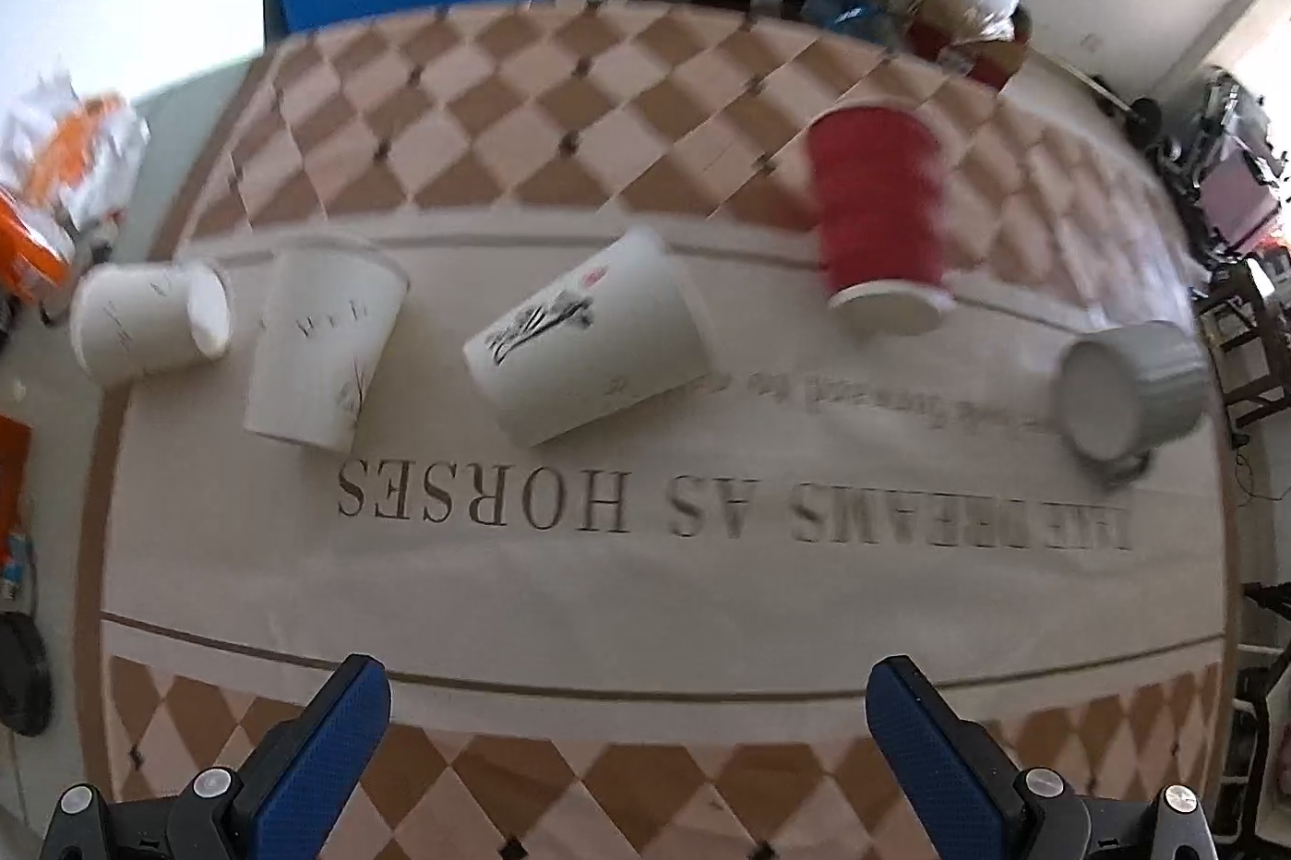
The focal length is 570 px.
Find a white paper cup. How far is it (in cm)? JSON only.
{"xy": [614, 334], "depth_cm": 21.3}
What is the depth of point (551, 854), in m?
0.23
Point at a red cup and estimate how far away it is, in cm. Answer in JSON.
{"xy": [875, 159], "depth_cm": 22.7}
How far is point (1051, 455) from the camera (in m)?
0.28
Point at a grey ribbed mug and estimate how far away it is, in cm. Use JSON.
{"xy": [1101, 413], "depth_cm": 24.7}
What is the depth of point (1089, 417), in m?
0.26
